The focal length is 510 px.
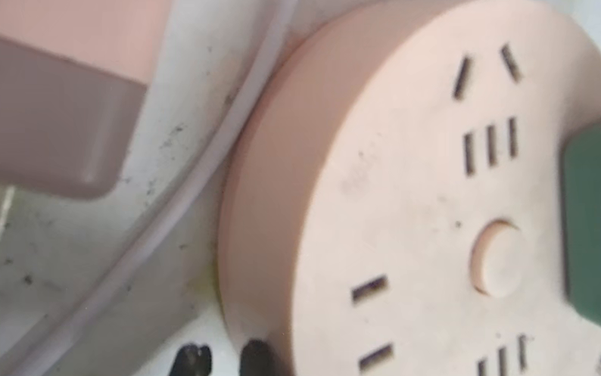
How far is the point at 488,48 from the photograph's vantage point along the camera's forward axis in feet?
0.335

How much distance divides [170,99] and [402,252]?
2.02 inches

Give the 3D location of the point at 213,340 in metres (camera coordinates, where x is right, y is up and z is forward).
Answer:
(-0.020, -0.030, 0.117)

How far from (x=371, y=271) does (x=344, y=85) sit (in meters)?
0.031

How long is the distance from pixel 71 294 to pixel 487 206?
0.083 metres

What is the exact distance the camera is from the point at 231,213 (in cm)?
10.3

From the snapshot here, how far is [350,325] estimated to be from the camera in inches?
3.82

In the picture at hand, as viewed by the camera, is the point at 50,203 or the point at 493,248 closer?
the point at 50,203

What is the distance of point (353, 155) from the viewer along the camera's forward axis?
8.9cm

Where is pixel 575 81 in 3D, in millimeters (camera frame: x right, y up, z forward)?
(59, 23, 119)

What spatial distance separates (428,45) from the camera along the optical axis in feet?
0.306

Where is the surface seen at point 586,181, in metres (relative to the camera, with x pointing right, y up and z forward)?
(0.059, 0.003, 0.119)

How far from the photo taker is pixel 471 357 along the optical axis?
11.8cm

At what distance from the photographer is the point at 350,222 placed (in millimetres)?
92

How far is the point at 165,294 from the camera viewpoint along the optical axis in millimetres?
108

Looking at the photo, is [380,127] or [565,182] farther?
[565,182]

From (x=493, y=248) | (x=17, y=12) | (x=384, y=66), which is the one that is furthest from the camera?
(x=493, y=248)

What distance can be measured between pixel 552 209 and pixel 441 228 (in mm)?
33

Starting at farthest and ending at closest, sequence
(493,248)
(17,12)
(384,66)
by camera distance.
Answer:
(493,248)
(384,66)
(17,12)

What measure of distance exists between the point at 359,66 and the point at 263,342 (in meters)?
0.049

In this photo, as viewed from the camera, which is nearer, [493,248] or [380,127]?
[380,127]

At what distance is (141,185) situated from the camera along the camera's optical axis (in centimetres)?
9.9
